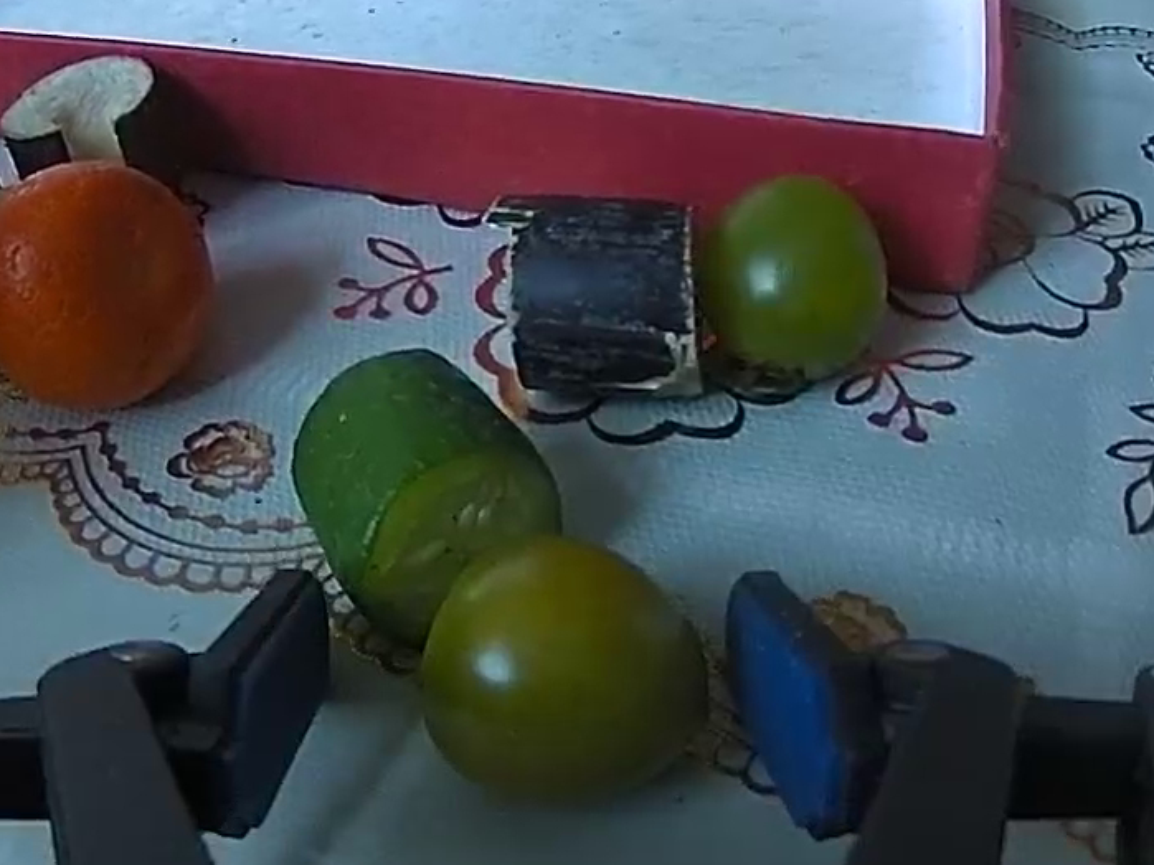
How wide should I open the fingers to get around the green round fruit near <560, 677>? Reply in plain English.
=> About 3.3 cm across.
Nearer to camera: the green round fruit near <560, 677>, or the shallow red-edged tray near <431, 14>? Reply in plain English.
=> That would be the green round fruit.
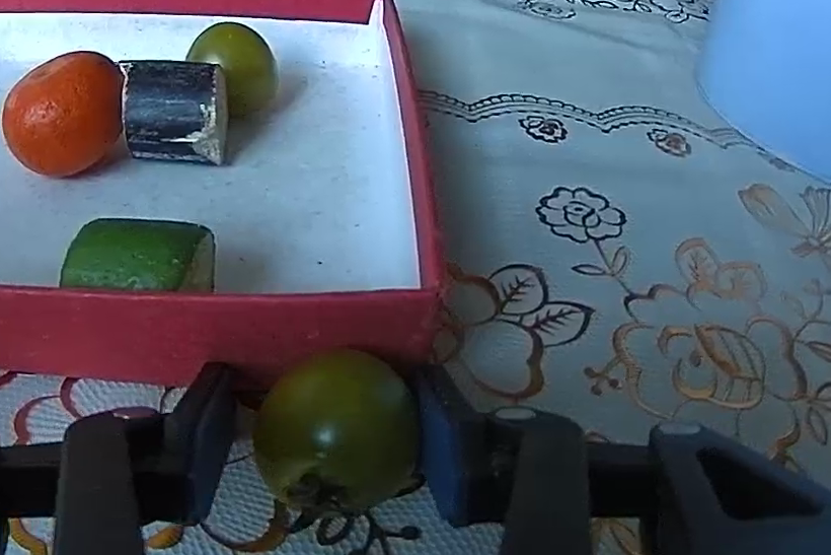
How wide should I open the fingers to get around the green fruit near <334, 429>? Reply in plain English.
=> About 2.8 cm across.
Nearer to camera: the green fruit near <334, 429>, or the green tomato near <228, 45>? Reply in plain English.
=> That would be the green fruit.
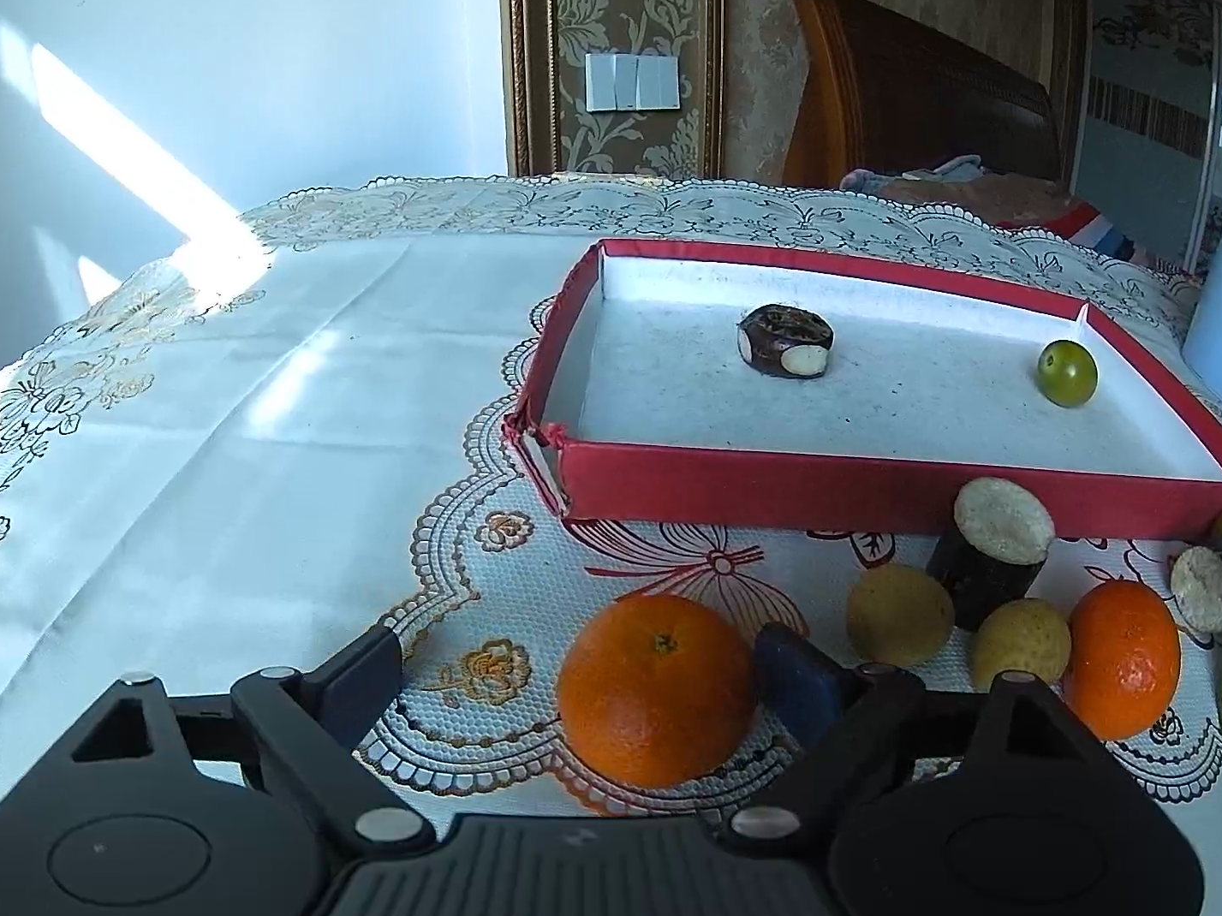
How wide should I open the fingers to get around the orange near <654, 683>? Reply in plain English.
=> About 4.2 cm across.
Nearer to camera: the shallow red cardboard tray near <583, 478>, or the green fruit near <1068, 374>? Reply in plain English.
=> That would be the shallow red cardboard tray.
